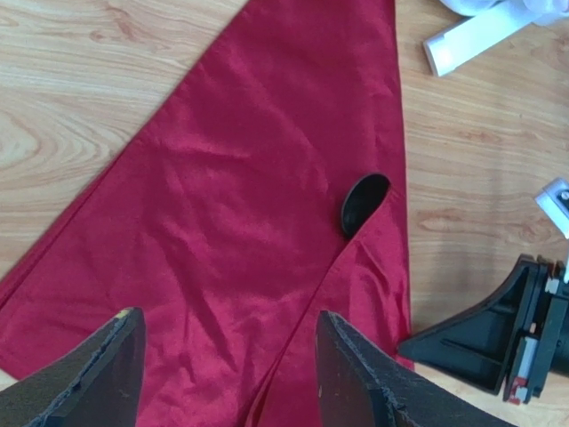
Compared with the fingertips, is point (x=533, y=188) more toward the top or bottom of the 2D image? top
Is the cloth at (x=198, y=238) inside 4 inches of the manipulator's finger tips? no
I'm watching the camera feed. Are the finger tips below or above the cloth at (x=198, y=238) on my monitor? below
